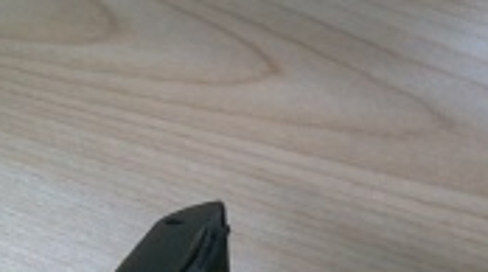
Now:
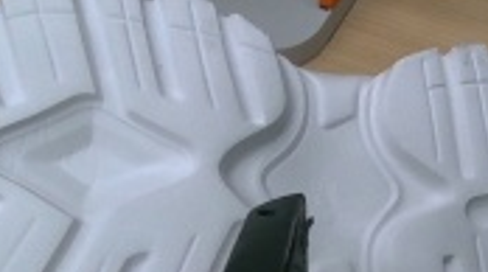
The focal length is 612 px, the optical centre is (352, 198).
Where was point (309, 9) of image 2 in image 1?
out of view
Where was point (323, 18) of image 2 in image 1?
out of view
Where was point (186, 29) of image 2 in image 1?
out of view
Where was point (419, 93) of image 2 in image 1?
out of view
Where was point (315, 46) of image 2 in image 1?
out of view
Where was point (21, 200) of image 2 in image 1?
out of view
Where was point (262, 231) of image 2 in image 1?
on the gripper
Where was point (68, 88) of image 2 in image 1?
out of view
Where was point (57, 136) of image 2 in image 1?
out of view
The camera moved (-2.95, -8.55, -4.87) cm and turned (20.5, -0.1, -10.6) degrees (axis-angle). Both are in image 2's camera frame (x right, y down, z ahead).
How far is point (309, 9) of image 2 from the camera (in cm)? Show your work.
In image 1: out of view, so can't triangulate
Depth ≈ 27.2 cm
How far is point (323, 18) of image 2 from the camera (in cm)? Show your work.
In image 1: out of view, so can't triangulate
Depth ≈ 26.7 cm
